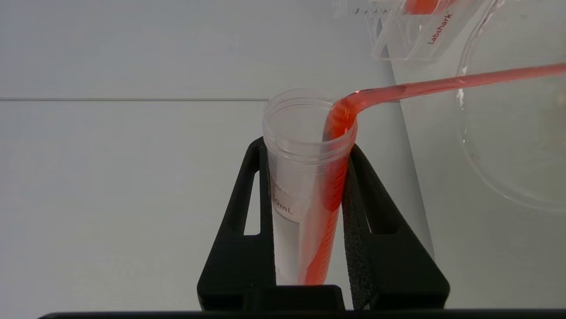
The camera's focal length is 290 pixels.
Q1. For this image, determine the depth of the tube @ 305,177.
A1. 10.8 cm

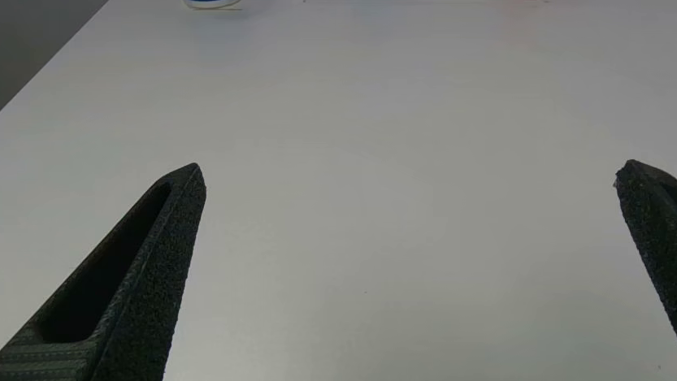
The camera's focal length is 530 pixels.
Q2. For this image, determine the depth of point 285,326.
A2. 24.8 cm

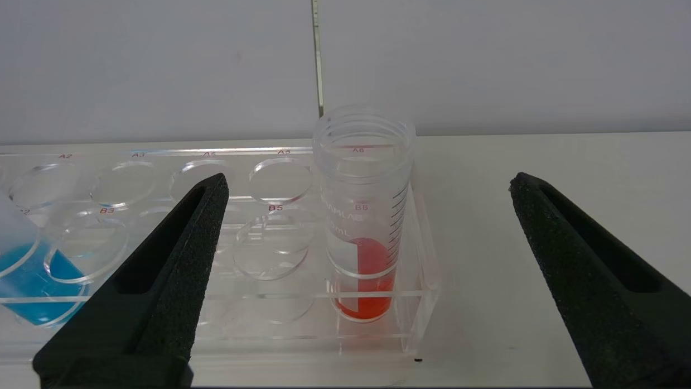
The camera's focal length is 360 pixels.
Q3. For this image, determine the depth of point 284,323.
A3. 20.4 cm

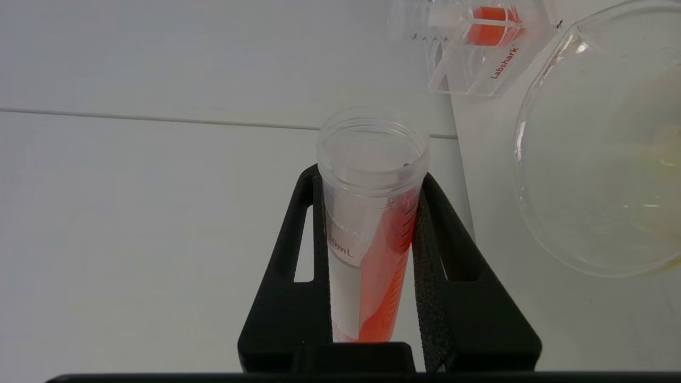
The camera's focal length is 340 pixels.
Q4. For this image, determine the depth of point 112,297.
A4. 34.6 cm

